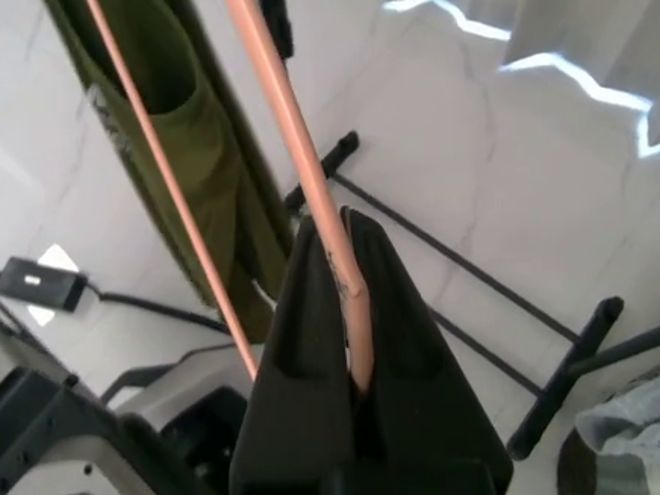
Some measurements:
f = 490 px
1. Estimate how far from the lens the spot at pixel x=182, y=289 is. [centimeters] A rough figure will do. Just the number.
118
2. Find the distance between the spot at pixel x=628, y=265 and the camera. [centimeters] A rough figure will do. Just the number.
116
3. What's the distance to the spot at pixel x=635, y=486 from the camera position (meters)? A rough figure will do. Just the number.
0.72
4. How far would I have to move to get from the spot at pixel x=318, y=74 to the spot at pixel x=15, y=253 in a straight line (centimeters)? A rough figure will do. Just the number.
98
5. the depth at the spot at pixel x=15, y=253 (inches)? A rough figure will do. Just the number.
49
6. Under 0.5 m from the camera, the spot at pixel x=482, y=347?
nope
